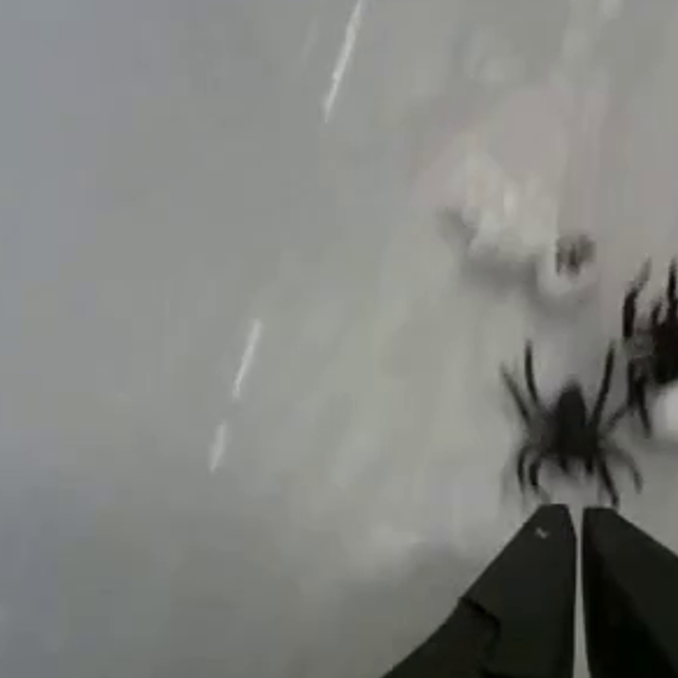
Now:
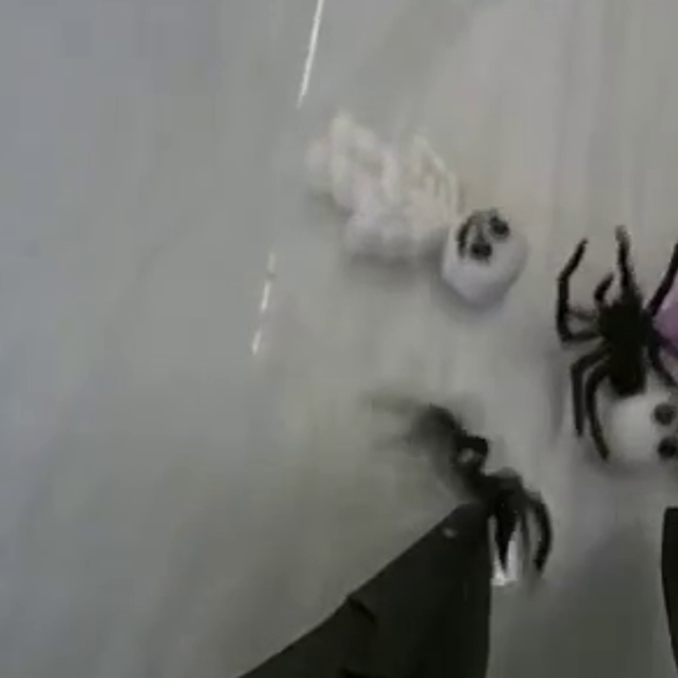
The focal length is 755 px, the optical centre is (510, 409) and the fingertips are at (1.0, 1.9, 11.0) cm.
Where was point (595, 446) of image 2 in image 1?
[642, 426]
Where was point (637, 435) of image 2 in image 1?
[675, 414]
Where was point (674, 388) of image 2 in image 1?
out of view
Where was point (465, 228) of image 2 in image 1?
[561, 250]
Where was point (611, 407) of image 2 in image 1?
[656, 396]
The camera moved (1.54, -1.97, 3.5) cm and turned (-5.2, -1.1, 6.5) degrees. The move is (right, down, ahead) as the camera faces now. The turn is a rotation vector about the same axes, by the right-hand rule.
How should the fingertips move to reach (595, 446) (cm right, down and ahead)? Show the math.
Match in image 1: (642, 426)
Lens distortion: small
Corrected for the turn = (642, 426) rotated by (5.2, 1.1, -6.5) degrees = (655, 341)
Disparity in y = 341 - 446 = -105 px
Pixels from centre = 341 - 409 = -68 px
Depth = (focal length * move down - pixels from centre * move ahead) / disparity = (755 * (-1.97) - (-68) * 3.5) / (-105) = (-1487.35 - (-238)) / (-105) = -1249.35 / (-105) = 11.9 cm
Right of the camera = (x - centre x) * depth / focal length = (595 - 510) * 11.9 / 755 = 1.3 cm
Down from the camera = (y - centre y) * depth / focal length = (446 - 409) * 11.9 / 755 = 0.6 cm
From the fingertips = (right, down, depth) - fingertips = (1.3, 0.6, 11.9) - (1.0, 1.9, 11.0) = (0.3, -1.3, 0.9) cm
Between the fingers? maybe
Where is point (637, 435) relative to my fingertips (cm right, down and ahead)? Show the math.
Match in image 1: (675, 414)
Lens distortion: small
Corrected for the turn = (675, 414) rotated by (5.2, 1.1, -6.5) degrees = (687, 326)
Disparity in y = 326 - 435 = -109 px
Pixels from centre = 326 - 409 = -83 px
Depth = (focal length * move down - pixels from centre * move ahead) / disparity = (755 * (-1.97) - (-83) * 3.5) / (-109) = (-1487.35 - (-290.5)) / (-109) = -1196.85 / (-109) = 11.0 cm
Right of the camera = (x - centre x) * depth / focal length = (637 - 510) * 11.0 / 755 = 1.9 cm
Down from the camera = (y - centre y) * depth / focal length = (435 - 409) * 11.0 / 755 = 0.4 cm
From the fingertips = (right, down, depth) - fingertips = (1.9, 0.4, 11.0) - (1.0, 1.9, 11.0) = (0.9, -1.5, 0.0) cm
Between the fingers? maybe
